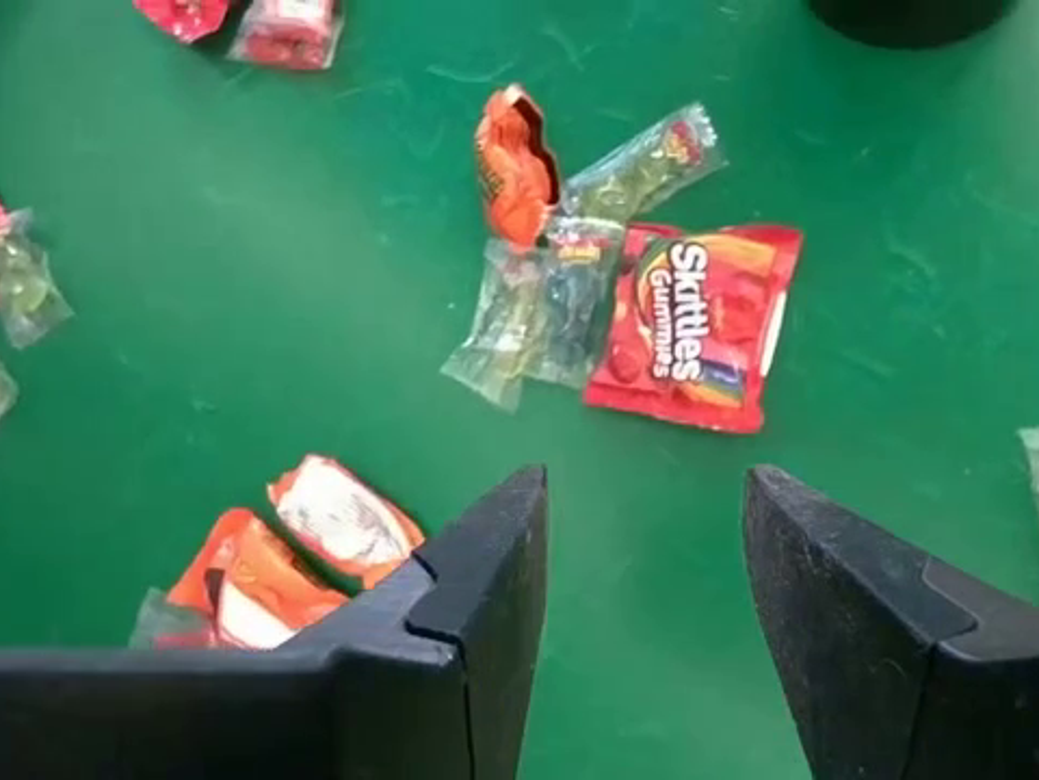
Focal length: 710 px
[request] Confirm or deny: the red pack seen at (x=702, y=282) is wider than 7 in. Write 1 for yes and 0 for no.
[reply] 0
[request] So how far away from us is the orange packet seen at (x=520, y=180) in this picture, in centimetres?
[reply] 32 cm
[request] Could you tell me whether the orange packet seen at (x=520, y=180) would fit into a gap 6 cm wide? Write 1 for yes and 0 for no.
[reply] 1
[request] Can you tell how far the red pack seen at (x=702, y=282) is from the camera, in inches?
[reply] 12 in
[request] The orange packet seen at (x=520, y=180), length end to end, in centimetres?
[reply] 8 cm
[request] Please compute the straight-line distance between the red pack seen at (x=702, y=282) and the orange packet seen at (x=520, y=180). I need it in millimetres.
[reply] 95 mm
